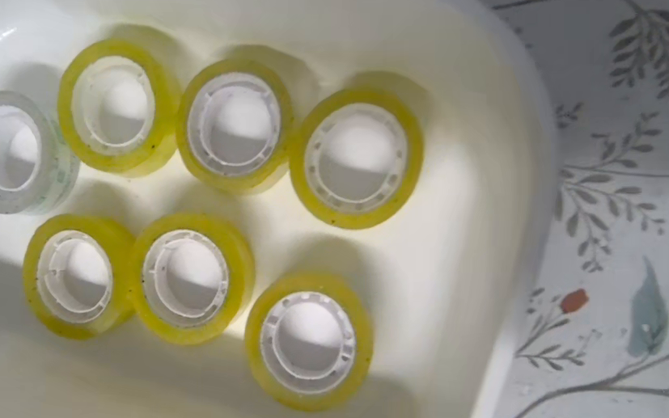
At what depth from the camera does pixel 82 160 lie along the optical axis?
0.209 meters

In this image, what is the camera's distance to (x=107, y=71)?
21.9 cm

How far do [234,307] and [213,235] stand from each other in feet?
0.089

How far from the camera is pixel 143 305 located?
0.205 metres

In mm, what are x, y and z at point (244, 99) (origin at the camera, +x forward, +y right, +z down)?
(217, -37, -39)

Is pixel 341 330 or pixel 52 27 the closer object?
pixel 341 330

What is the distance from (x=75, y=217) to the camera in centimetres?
20.9

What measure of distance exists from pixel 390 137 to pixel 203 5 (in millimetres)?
78

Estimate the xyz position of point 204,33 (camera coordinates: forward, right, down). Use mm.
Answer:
(212, -51, -62)

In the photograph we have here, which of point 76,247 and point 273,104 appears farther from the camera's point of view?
point 76,247

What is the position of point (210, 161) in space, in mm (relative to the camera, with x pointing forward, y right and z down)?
(207, -49, -17)

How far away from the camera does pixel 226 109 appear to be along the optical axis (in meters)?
0.219

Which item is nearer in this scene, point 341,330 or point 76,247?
point 341,330

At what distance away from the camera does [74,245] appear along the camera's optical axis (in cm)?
22.2

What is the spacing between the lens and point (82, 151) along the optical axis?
0.209 metres

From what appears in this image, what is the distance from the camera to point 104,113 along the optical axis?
0.743 ft

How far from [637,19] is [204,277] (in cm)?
17.7

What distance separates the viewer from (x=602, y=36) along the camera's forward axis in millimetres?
211

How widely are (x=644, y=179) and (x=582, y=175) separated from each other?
0.019 metres

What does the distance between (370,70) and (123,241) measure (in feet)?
0.373

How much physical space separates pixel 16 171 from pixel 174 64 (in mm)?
85
